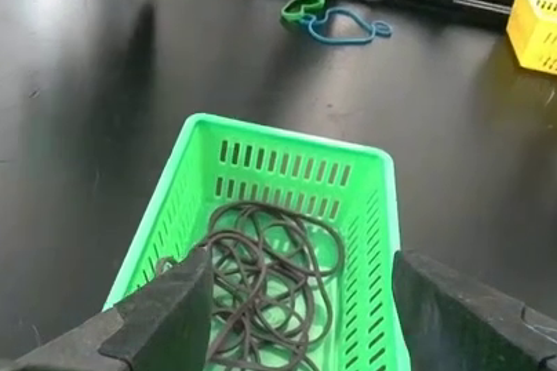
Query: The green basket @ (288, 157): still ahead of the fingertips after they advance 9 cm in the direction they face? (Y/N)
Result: Y
